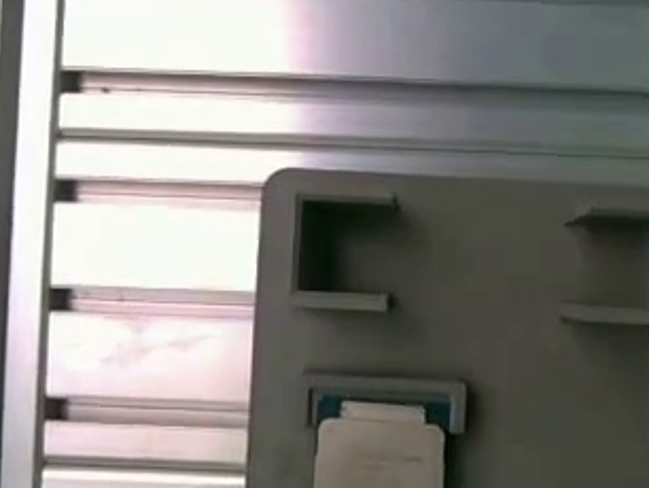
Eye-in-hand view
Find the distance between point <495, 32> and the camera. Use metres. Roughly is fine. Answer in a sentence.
In this image, the depth of point <495, 32> is roughly 0.30 metres.
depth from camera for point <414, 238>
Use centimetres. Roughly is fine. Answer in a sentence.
From the viewpoint of this photo, point <414, 238> is 30 centimetres away.
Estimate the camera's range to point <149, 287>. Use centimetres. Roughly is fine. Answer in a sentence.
The z-distance from the camera to point <149, 287> is 31 centimetres.
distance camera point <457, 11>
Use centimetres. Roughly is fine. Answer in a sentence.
Seen from the camera, point <457, 11> lies at a depth of 31 centimetres.
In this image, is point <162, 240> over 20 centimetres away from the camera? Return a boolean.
true
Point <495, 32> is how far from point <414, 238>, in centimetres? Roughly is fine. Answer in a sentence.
Measured point to point, point <414, 238> and point <495, 32> are 8 centimetres apart.
